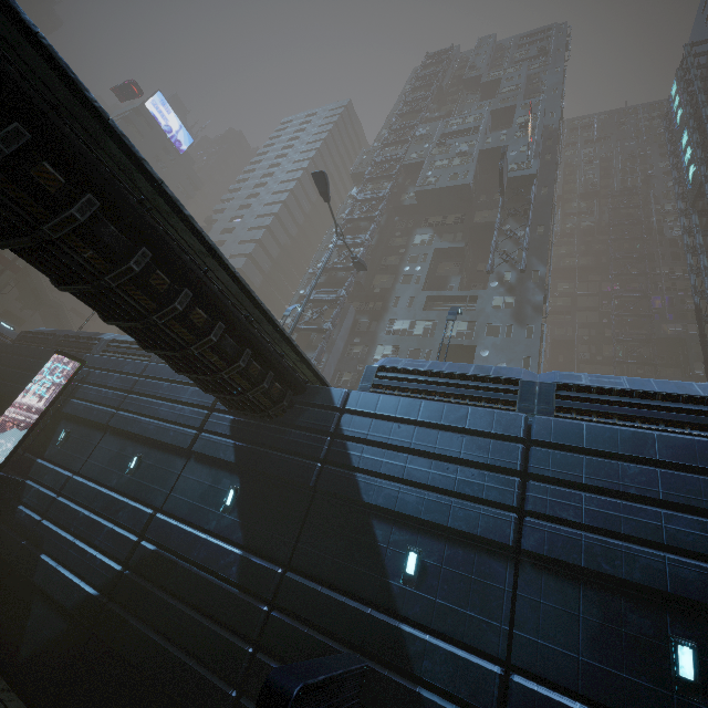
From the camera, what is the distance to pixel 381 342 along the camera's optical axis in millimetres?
32469

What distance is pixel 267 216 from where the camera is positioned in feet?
183

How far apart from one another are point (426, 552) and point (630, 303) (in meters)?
57.7

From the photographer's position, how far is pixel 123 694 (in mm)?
10102

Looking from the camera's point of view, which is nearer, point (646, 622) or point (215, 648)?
point (646, 622)

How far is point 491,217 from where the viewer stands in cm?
3684

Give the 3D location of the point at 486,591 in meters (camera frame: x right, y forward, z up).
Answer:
(3.17, 8.50, -5.70)

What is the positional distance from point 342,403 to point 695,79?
56927 mm

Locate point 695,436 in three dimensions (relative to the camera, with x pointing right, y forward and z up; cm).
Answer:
(872, 905, -211)

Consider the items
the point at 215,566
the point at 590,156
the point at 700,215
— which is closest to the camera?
the point at 215,566

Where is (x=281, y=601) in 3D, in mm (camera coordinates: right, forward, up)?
(-2005, 9797, -6843)

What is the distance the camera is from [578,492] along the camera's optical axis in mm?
8773

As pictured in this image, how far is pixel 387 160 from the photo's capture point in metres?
46.1

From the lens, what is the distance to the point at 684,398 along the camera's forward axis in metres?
9.49

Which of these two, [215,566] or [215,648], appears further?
[215,566]

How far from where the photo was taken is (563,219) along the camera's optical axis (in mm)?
66062

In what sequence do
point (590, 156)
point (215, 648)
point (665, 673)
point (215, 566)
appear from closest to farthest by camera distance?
point (665, 673) → point (215, 648) → point (215, 566) → point (590, 156)

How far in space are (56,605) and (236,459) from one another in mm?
7972

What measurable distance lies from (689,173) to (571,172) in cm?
3891

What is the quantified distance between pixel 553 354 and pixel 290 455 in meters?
54.3

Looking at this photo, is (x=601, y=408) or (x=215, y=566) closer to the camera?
(x=601, y=408)

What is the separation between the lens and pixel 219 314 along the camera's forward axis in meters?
10.0

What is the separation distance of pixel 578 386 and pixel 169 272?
11868 millimetres
